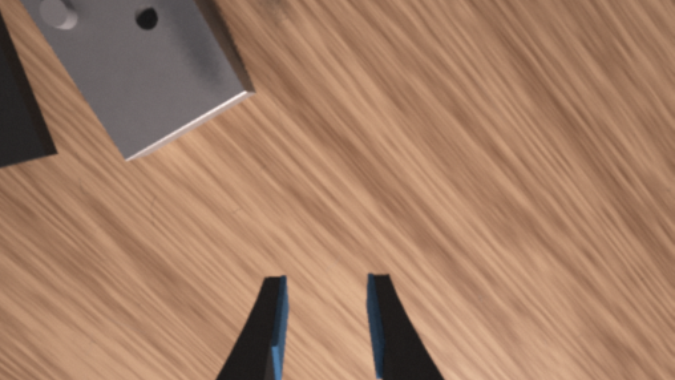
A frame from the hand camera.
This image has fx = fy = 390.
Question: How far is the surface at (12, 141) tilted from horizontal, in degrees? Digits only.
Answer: 0

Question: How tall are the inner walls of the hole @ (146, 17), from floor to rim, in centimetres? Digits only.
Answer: 1.6

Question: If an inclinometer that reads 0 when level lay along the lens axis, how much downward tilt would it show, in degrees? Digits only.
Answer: 77

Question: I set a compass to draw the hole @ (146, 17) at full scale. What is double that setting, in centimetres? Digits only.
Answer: 1.1

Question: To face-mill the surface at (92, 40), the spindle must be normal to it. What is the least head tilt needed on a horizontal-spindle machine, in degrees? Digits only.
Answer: 90

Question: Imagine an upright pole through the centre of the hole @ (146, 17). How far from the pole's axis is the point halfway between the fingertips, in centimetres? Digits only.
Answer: 13.9

